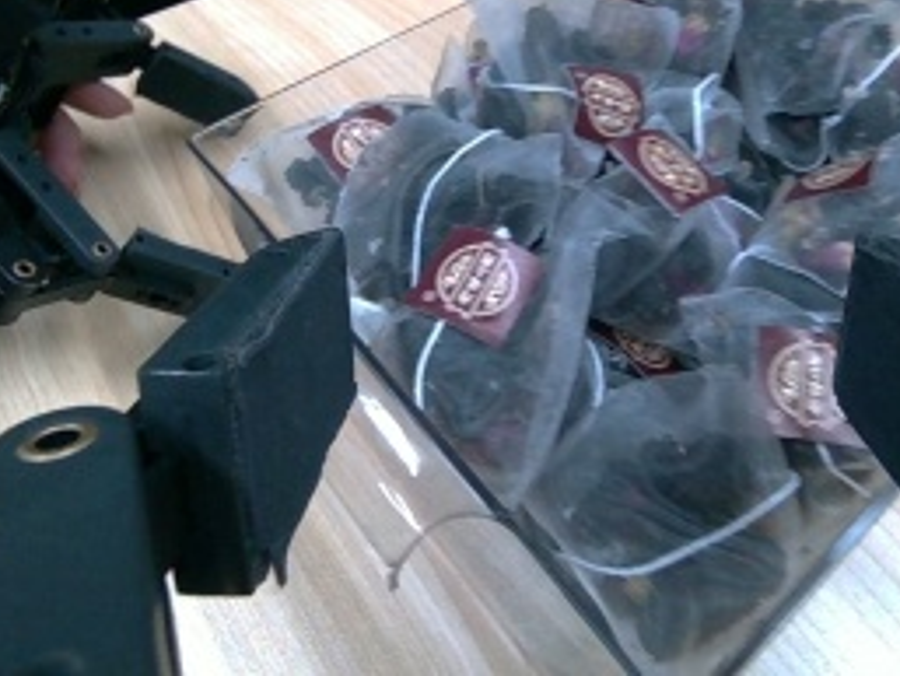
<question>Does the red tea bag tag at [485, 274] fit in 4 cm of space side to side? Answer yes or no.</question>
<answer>yes</answer>
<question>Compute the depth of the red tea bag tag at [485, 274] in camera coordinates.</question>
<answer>14.3 cm or so.</answer>
